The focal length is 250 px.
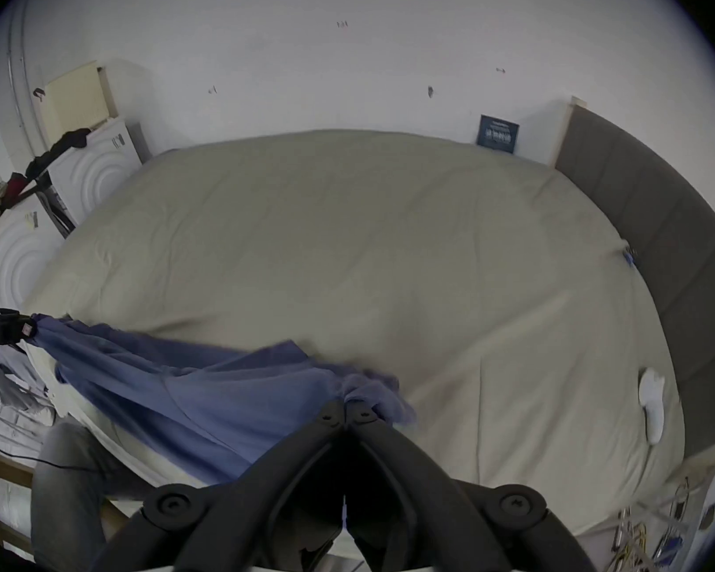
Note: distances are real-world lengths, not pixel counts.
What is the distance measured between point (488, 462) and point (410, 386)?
13.2cm

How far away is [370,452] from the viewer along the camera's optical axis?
69 millimetres

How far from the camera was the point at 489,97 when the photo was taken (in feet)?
2.40

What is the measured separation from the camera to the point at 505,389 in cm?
26.1

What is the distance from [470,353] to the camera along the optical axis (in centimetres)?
29.5

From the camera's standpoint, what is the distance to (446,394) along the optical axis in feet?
0.86

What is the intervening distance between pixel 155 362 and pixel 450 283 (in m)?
0.45

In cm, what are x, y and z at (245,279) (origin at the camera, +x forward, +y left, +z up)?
(37.6, 17.9, 1.2)

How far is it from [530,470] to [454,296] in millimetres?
260

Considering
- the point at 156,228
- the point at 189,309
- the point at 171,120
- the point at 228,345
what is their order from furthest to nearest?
the point at 171,120 > the point at 156,228 > the point at 189,309 > the point at 228,345

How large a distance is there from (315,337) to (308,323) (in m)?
0.02

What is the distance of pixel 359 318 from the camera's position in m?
0.33

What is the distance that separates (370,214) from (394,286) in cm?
18.2

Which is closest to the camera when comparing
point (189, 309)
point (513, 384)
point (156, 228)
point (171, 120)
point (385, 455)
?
point (385, 455)

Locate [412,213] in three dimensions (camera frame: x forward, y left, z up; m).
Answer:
(0.479, -0.110, 0.145)

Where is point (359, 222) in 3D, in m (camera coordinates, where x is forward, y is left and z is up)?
(0.461, -0.004, 0.120)

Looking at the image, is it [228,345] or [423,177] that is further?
[423,177]

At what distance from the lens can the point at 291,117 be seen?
0.93m

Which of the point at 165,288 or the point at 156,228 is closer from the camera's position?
the point at 165,288

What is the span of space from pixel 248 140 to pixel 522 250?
1.06m

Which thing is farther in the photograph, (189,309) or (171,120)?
(171,120)

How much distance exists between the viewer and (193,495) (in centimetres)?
4.3

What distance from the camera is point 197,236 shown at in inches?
17.84
